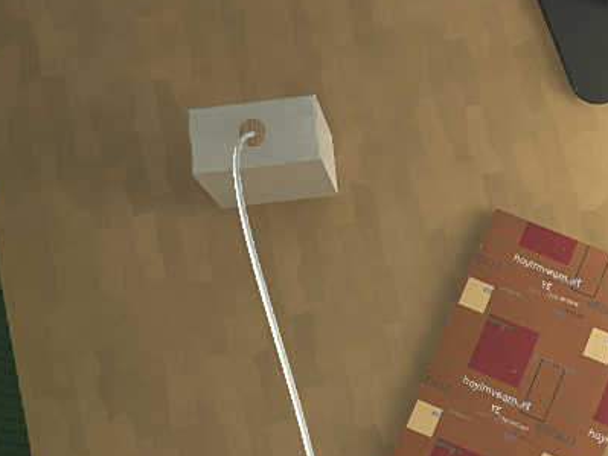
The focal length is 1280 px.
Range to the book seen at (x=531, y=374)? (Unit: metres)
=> Approx. 1.079 metres
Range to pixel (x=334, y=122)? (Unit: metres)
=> Approx. 1.159 metres
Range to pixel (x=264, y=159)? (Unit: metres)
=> Approx. 1.030 metres
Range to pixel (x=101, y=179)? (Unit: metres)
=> Approx. 1.177 metres
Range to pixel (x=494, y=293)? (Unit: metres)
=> Approx. 1.097 metres
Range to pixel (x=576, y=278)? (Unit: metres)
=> Approx. 1.091 metres
